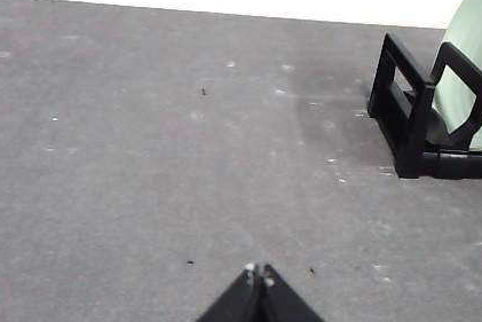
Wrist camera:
<question>Say whether the rack located at column 423, row 119 is less than 75cm from the pincer tips. True or false?</question>
<answer>true</answer>
